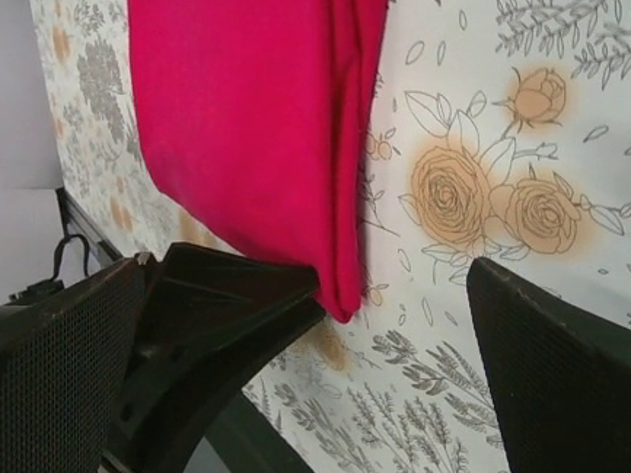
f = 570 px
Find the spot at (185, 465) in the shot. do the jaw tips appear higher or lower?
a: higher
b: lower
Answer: a
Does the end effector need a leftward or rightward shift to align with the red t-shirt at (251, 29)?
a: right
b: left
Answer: b
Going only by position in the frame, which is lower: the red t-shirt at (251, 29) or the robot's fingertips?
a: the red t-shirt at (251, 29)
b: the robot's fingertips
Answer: b
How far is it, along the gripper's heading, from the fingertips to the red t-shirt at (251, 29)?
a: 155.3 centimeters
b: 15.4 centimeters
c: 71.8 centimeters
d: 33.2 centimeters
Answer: b
